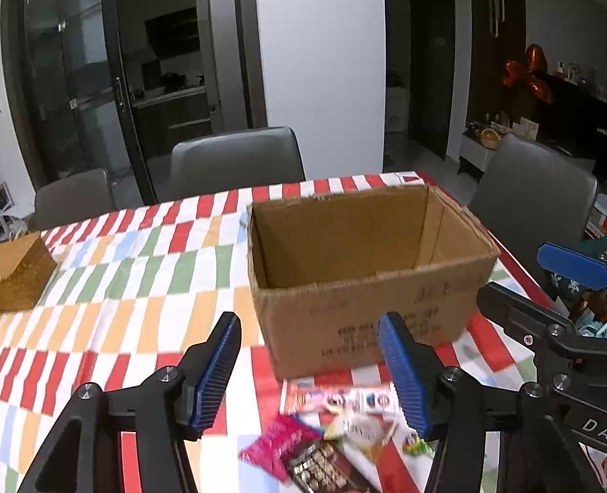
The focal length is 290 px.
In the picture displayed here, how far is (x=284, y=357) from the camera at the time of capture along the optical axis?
27.3cm

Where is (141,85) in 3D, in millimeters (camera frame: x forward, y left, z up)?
(2841, 2040, 2002)

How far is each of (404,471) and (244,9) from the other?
1.521 m

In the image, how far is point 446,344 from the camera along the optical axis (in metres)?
0.327

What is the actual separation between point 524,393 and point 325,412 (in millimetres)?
256

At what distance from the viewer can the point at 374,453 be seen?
0.744 ft

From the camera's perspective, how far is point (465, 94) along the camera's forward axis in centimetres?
203.5

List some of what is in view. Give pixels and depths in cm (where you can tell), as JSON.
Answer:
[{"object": "open cardboard box", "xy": [361, 281], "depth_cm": 22.1}, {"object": "striped counter", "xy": [133, 272], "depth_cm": 47.9}, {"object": "dark chocolate-coloured packet", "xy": [342, 486], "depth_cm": 19.9}, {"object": "woven box", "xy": [11, 272]}]

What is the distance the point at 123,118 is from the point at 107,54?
38.6 cm

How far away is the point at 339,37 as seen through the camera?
1099 millimetres

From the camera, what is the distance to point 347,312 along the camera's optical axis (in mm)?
240

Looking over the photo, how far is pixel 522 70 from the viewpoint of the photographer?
1651 millimetres

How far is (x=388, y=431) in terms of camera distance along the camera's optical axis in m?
0.242

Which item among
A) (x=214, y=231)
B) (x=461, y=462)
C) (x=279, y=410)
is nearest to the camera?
(x=461, y=462)

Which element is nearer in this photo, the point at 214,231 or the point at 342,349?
the point at 342,349

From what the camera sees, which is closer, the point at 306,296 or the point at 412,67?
the point at 306,296

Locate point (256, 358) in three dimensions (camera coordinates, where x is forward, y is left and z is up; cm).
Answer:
(33.9, 5.8, -13.8)

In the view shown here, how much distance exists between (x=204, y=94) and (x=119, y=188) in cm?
189.6
